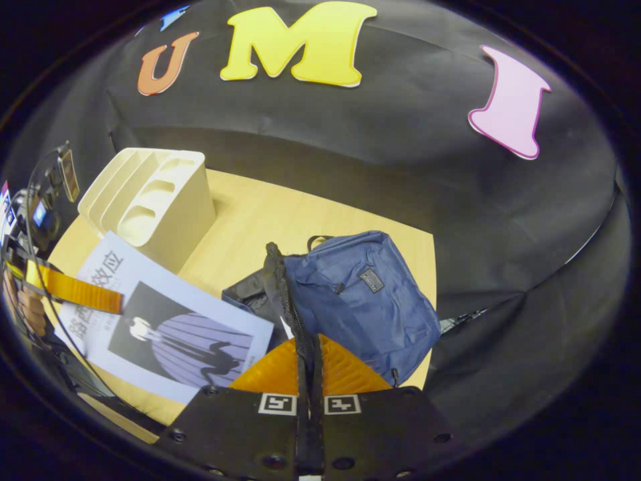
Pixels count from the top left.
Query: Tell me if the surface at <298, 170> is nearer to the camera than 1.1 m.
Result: yes
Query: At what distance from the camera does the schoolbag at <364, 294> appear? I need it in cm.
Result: about 35.4 cm
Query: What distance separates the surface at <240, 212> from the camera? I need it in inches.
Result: about 19.7 in
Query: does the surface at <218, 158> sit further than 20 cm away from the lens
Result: yes
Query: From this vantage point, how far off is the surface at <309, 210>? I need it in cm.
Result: about 53.6 cm
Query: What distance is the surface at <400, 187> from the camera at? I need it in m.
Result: about 0.445 m
